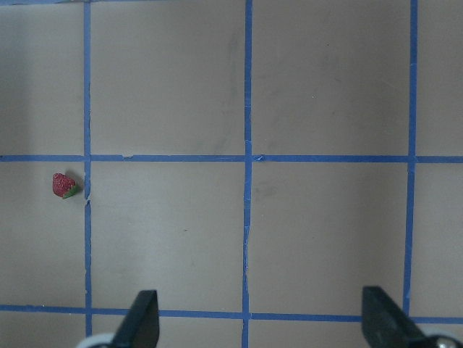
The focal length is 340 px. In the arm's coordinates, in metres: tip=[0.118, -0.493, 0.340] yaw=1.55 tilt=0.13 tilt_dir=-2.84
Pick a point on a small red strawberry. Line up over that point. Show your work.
Small red strawberry: at (65, 186)
Going straight down, the gripper lands at: (253, 218)
Gap right in the picture ≈ -0.271 m
Gap up in the picture ≈ 0.054 m
Picture right, in the arm's axes = (cos(yaw), sin(yaw)) = (cos(1.55), sin(1.55)) = (0.021, 1.000)
Picture up, in the arm's axes = (-sin(yaw), cos(yaw)) = (-1.000, 0.021)
Move = gap right · picture right + gap up · picture up = -0.271 · (0.021, 1.000) + 0.054 · (-1.000, 0.021) = (-0.060, -0.270) m
Target = tip + move = (0.118, -0.493) + (-0.060, -0.270) = (0.058, -0.763) m
Length of the move = √((-0.060)² + (-0.270)²) = 0.277 m
Lined up before the move (within 0.02 m)? 0.277 ≥ 0.02, so no
